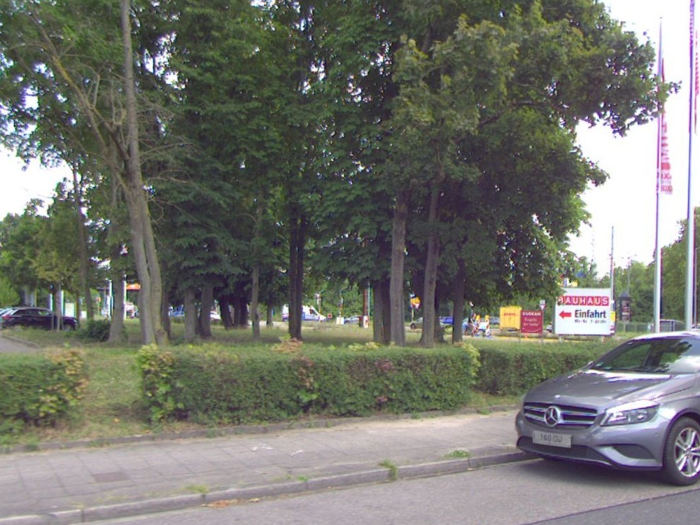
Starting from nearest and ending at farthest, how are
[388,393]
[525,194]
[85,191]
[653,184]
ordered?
1. [388,393]
2. [525,194]
3. [653,184]
4. [85,191]

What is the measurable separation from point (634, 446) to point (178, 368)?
503 centimetres

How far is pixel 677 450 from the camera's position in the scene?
21.3ft

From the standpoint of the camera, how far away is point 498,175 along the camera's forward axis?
22792 millimetres

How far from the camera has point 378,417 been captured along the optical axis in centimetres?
931

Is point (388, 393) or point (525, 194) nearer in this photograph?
point (388, 393)

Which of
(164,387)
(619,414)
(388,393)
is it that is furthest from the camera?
(388,393)

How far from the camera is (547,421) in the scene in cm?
679

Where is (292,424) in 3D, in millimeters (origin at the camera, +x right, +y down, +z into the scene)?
(-735, 2001, 8724)

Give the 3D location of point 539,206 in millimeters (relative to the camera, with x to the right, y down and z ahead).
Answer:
(5603, -1580, 20744)

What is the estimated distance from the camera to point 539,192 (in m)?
20.4

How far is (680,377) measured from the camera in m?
6.80

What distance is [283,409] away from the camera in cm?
898

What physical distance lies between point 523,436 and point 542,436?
477mm

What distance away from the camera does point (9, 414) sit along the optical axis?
24.7 ft

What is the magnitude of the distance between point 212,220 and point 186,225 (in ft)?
4.91

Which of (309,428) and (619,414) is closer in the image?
(619,414)

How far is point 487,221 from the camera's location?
25386 millimetres

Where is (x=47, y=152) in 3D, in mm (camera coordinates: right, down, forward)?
(-13948, -4825, 31761)

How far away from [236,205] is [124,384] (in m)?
27.2

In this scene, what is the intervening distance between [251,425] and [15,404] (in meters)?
2.72

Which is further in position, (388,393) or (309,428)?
(388,393)

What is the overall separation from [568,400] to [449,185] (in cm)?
1986
